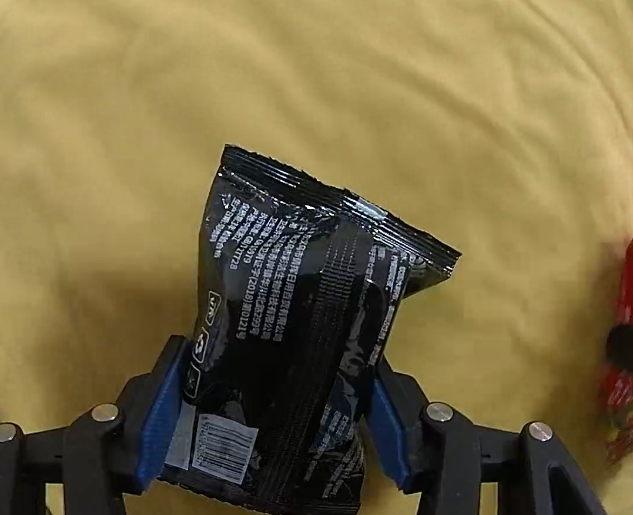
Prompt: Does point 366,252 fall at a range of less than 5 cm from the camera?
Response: No.

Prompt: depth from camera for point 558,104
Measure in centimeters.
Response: Depth: 11.6 cm.

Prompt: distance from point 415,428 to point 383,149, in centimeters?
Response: Looks like 8.3 cm.

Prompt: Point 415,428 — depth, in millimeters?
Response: I'd say 78 mm.

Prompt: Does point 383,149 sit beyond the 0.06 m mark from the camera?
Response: Yes.

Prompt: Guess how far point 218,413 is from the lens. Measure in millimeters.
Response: Around 94 mm.

